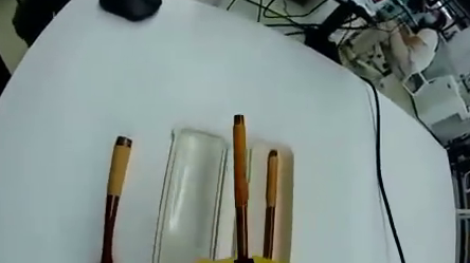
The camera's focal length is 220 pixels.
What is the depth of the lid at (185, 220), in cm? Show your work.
Real size ≈ 5.5 cm
Opposite edges: (158, 216), (217, 226)
Apparent size = √((217 - 158)² + (226 - 216)²) = 60 px
Depth = focal length · real size / apparent size = 220 · 5.5 / 60 = 20.2 cm
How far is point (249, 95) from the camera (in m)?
0.265
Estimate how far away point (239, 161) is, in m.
0.130
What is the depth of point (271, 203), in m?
0.220
